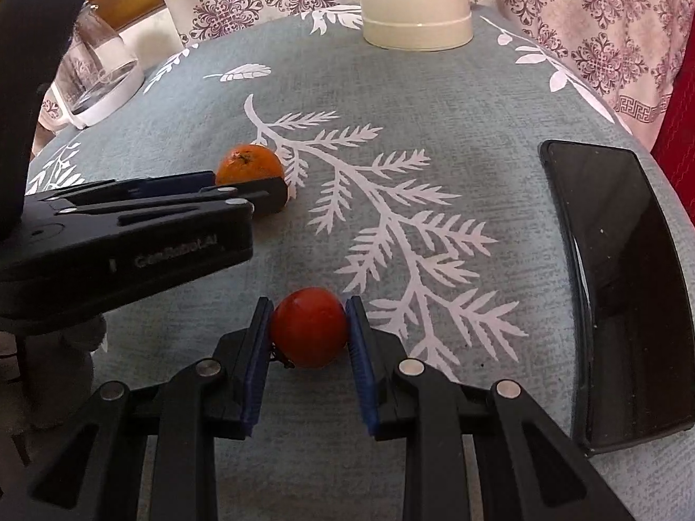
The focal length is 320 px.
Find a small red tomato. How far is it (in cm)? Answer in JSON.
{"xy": [310, 322], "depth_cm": 10.4}
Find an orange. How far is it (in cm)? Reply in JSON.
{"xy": [246, 162], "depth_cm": 16.4}
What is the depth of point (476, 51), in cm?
24.7
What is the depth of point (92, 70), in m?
0.397
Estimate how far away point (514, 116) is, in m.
0.177
